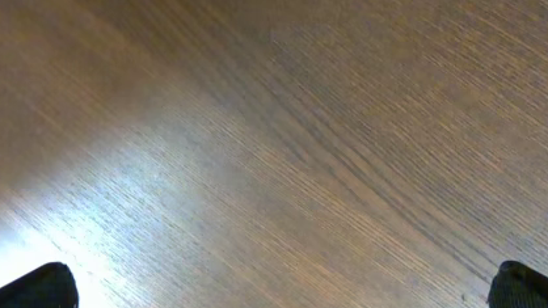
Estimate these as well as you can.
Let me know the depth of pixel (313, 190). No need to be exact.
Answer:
0.27 meters
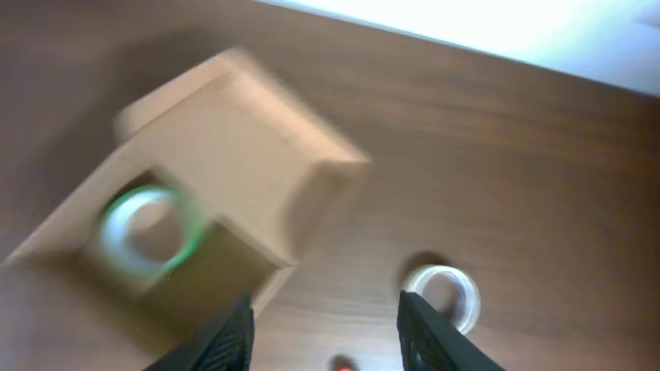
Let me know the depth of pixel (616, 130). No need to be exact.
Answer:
0.57 meters
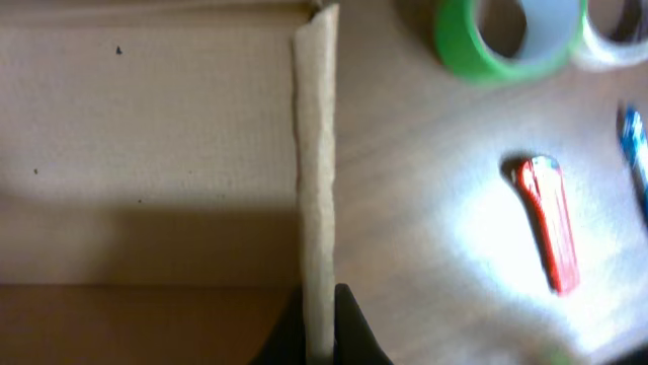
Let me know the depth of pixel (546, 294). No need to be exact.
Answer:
0.33 meters
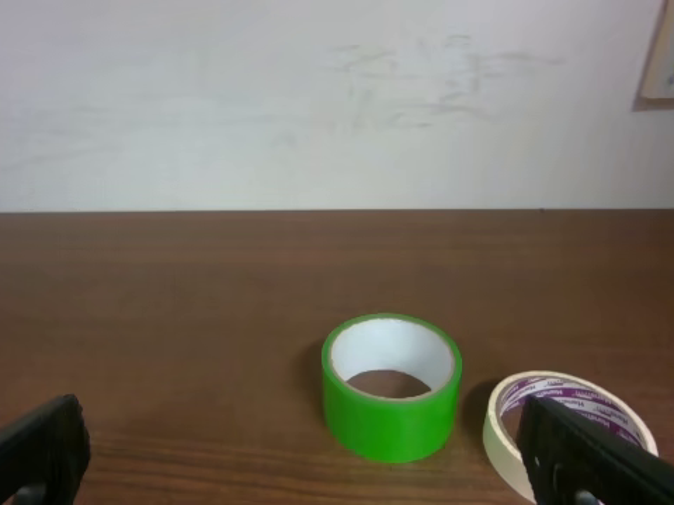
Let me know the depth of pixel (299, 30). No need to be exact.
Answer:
0.53 meters
